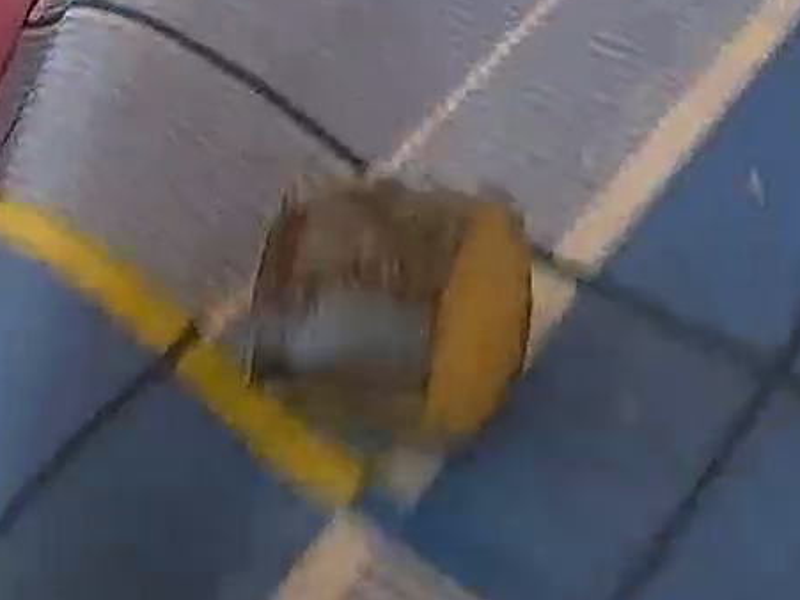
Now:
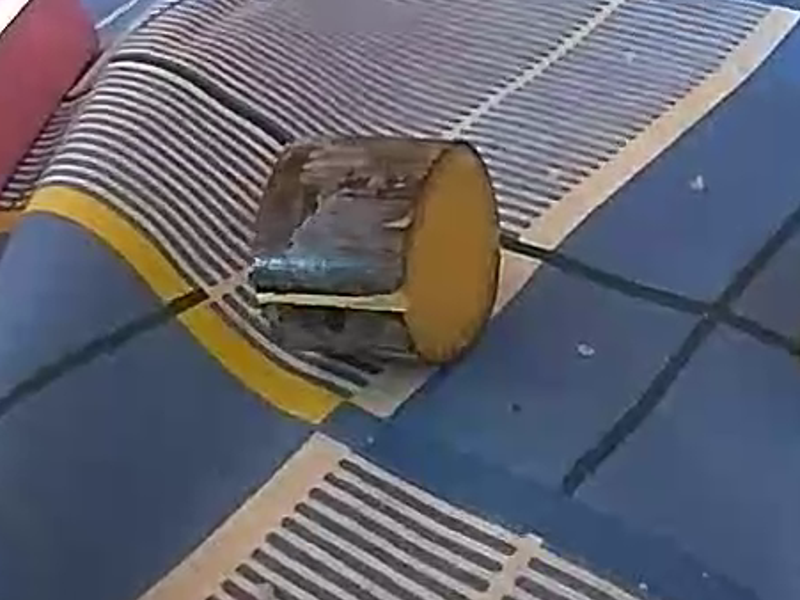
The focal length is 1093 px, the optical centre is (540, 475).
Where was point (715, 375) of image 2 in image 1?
[778, 463]
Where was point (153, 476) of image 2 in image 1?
[171, 583]
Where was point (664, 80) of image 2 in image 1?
[708, 20]
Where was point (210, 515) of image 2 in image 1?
out of view
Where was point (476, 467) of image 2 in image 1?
[514, 574]
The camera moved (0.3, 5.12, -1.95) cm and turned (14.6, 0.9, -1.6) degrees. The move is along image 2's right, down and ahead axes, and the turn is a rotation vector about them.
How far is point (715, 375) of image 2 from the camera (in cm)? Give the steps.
Match in image 1: (778, 463)
Lens distortion: small
Without the rotation = (778, 463) rotated by (-14.6, -0.9, 1.6) degrees = (763, 753)
Shift in y = 753 − 375 = 378 px
Pixels from centre = 753 − 475 = 278 px
Depth = (focal length × move down − pixels from centre × move ahead) ÷ shift = (1093 × 5.12 − 278 × (-1.95)) ÷ 378 = (5596.16 − (-542.1)) ÷ 378 = 6138.26 ÷ 378 = 16.2 cm
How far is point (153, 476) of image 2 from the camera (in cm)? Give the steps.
Match in image 1: (171, 583)
Lens distortion: too large to triangulate
Depth ≈ 16.0 cm
